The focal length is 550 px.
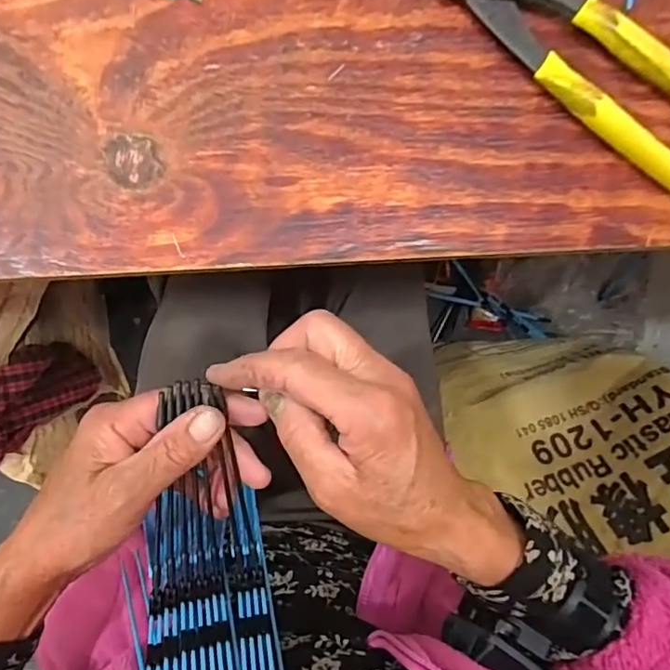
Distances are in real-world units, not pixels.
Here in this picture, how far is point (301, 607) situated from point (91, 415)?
189 mm

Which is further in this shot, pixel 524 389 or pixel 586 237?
pixel 524 389

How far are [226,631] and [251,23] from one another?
1.046 feet

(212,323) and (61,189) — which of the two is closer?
(61,189)

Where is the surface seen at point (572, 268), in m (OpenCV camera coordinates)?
(0.410, -0.101, 1.084)

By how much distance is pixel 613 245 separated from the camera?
34.6cm

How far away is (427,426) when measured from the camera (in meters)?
0.27

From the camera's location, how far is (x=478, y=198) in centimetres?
33.4

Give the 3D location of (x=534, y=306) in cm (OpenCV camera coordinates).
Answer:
(36.4, -3.7, 112.4)

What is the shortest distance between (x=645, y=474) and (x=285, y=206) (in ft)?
2.19

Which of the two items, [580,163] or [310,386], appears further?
[580,163]

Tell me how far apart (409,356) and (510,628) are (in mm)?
280

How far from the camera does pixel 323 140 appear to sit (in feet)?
1.06

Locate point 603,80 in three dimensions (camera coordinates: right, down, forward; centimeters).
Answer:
(13.8, -12.8, 34.6)

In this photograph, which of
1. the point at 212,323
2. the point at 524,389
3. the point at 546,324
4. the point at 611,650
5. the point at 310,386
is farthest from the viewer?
the point at 546,324

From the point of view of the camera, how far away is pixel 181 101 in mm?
312

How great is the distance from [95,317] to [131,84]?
2.189ft

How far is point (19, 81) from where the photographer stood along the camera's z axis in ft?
0.99

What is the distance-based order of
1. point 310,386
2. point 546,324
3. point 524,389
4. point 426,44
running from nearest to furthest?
point 310,386, point 426,44, point 524,389, point 546,324

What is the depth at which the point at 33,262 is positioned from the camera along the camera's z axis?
0.972ft

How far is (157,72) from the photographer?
31.1cm

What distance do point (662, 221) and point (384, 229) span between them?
0.15m

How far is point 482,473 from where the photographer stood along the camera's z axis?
0.81 metres
